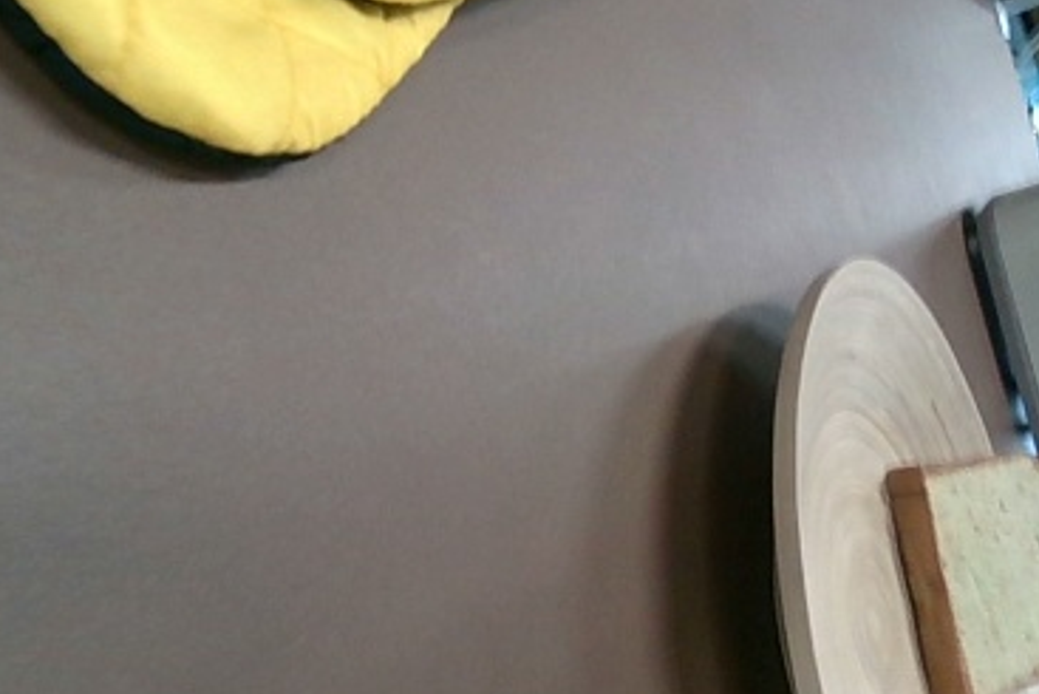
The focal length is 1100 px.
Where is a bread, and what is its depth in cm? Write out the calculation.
Position in the image: (989, 528)
Edges: (976, 463), (1021, 690)
Size in the image = √((1021 - 976)² + (690 - 463)²) = 231 px
Actual size ≈ 10.7 cm
Distance from the camera = focal length × actual size / size in the image = 1100 × 10.7 / 231 = 51.0 cm
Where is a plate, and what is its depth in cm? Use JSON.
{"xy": [876, 400], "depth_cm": 49.0}
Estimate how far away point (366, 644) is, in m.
0.227
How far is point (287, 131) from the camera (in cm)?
21.8
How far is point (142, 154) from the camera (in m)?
0.207
